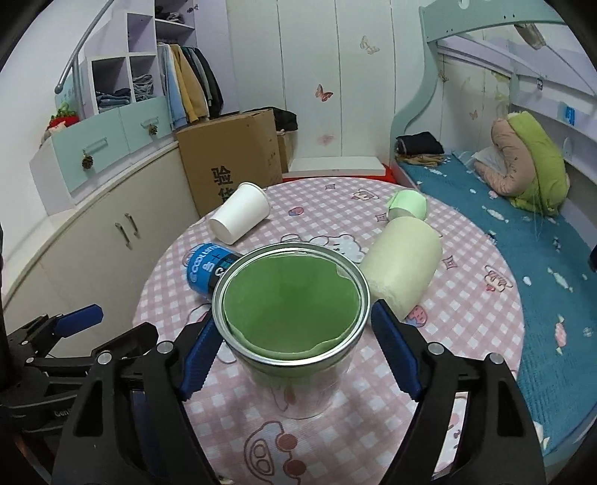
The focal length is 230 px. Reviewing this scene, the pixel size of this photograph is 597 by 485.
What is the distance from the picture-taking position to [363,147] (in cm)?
156.9

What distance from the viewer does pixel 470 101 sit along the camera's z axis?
45.03 inches

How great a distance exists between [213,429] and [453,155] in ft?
6.727

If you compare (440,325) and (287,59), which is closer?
(440,325)

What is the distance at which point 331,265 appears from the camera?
0.385 feet

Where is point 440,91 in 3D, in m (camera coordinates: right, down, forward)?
(1.039, -1.110, 1.174)

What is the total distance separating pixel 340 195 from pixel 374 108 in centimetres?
134.2

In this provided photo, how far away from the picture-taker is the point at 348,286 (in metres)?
0.112

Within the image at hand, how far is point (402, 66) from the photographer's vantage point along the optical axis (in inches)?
44.57

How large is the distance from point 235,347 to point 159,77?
4.646 feet

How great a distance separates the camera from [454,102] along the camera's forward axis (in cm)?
119.1

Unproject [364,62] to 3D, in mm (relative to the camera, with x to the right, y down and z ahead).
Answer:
(454, -1233, 1167)

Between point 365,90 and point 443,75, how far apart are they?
2.148 ft

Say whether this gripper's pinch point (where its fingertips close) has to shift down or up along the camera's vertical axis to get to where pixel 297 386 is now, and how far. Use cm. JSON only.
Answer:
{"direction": "down", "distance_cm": 2.9}

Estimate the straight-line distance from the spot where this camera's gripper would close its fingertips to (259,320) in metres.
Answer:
0.026

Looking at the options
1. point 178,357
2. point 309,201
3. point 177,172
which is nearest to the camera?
point 178,357

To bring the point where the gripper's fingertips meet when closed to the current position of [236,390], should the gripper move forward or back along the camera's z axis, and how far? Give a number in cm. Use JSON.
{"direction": "forward", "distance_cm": 4.5}

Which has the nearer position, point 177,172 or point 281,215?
point 281,215

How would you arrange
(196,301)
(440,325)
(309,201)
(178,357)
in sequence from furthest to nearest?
(309,201) > (196,301) > (440,325) > (178,357)

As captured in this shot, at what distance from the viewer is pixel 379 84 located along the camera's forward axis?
1.258 metres

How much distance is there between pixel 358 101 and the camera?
136.0 cm

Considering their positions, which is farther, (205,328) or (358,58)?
(358,58)

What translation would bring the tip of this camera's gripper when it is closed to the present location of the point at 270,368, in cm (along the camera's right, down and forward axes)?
(-1.2, 1.1, -5.1)

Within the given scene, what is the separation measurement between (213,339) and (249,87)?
173.8 cm

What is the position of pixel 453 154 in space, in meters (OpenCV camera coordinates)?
(1.231, -0.703, 1.431)

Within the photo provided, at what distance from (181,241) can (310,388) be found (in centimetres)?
36.4

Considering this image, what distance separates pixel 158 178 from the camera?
2.888 ft
